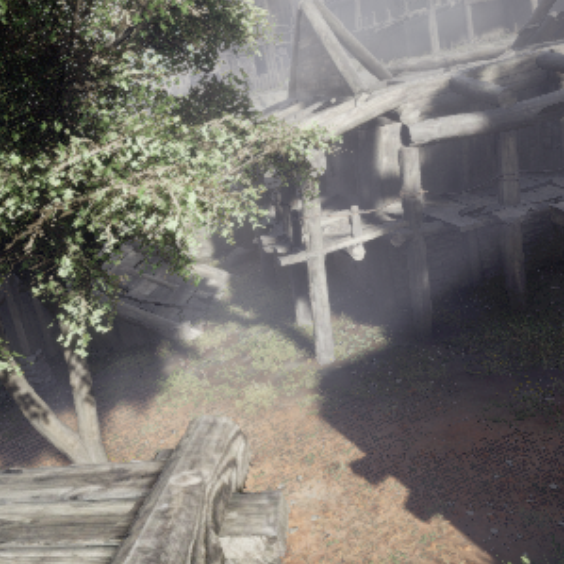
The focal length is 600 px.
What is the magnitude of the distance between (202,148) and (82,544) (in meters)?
9.01

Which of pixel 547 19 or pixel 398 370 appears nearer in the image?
pixel 398 370

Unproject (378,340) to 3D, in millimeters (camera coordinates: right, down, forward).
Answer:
(2218, 1396, 15371)

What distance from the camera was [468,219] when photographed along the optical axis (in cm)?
1414

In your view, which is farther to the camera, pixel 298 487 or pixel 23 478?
pixel 298 487

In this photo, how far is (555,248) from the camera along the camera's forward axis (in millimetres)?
17727

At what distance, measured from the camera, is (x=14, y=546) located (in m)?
2.81

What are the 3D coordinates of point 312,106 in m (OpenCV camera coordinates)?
(0.80, -5.32, 18.32)

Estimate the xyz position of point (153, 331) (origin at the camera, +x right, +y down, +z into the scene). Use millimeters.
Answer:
(-4062, 1510, 18431)

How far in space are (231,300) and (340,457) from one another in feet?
33.0

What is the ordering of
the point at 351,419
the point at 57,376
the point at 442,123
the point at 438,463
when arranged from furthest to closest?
the point at 57,376 > the point at 442,123 > the point at 351,419 > the point at 438,463

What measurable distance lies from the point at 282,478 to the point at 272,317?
7.48 meters

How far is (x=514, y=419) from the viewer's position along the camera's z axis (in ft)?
38.0

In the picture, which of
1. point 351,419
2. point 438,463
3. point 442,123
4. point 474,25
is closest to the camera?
point 438,463

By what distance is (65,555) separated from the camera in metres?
2.67

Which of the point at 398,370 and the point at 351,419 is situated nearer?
the point at 351,419

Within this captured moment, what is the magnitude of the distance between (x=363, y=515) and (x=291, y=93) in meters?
17.7

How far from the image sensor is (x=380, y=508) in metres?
10.1

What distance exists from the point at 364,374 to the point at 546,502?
5132 millimetres

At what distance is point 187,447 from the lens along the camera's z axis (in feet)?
10.6

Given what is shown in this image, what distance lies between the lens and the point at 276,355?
51.7ft

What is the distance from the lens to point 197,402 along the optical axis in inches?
568

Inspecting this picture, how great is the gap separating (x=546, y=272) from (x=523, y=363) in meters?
5.16
